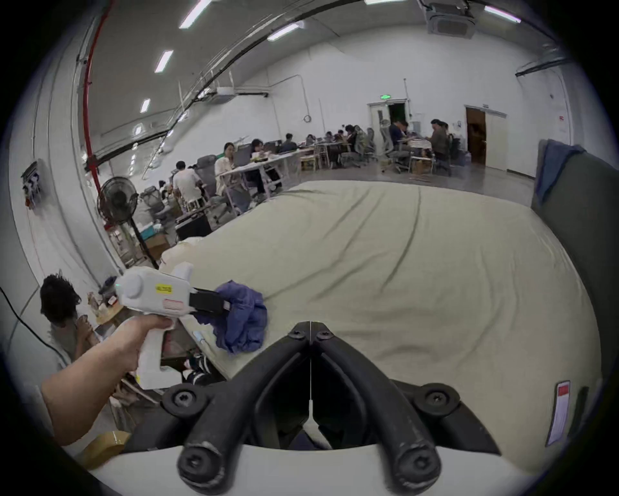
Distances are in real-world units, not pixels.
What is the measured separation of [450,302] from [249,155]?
2.769 m

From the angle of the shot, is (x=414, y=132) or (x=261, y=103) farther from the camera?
(x=261, y=103)

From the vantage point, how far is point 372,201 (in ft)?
3.178

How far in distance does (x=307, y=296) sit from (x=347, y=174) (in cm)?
424.1

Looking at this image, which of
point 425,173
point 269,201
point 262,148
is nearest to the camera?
point 269,201

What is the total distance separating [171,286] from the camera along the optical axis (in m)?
0.242

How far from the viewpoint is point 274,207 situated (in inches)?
46.51

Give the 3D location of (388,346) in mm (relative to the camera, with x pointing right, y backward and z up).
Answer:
(162, -322, -203)

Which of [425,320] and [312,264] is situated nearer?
[425,320]

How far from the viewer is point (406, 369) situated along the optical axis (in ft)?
0.887

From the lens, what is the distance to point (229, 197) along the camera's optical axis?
2502 millimetres

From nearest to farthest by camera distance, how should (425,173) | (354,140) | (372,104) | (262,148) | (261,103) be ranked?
(262,148) < (425,173) < (354,140) < (372,104) < (261,103)

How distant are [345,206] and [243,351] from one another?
0.829m

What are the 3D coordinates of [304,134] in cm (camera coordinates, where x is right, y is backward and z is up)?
(-21.1, -731.3, 517.1)

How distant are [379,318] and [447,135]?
448.3cm

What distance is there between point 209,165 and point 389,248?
3.049 metres

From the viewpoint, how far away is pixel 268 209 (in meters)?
1.181

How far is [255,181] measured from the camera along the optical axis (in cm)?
292.8

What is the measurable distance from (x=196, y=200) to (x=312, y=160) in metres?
3.599

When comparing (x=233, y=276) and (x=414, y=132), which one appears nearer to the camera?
(x=233, y=276)

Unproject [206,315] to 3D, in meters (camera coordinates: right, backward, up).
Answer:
(-0.208, -0.318, -0.135)

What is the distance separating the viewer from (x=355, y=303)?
1.439 feet

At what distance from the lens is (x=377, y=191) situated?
1.107 metres
